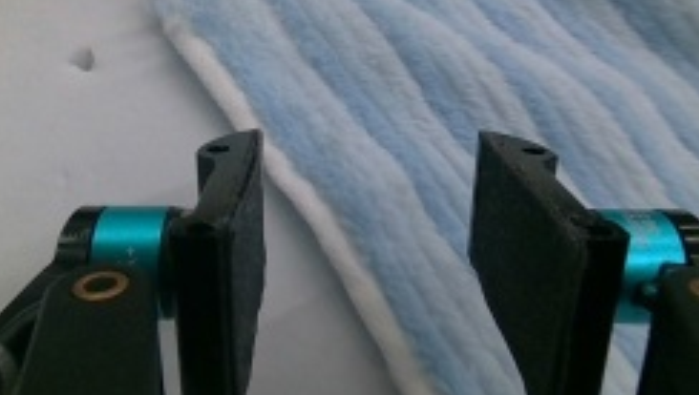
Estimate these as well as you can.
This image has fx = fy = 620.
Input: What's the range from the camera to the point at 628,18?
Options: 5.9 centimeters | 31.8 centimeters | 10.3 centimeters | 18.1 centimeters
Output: 18.1 centimeters
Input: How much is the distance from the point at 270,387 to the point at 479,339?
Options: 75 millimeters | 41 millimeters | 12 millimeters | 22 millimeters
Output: 41 millimeters
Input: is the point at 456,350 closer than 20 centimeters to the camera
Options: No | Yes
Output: Yes
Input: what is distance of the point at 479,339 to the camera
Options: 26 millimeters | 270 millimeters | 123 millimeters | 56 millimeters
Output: 123 millimeters
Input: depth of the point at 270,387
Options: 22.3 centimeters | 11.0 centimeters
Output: 11.0 centimeters
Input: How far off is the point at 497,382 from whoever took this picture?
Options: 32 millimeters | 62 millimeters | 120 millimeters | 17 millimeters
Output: 120 millimeters
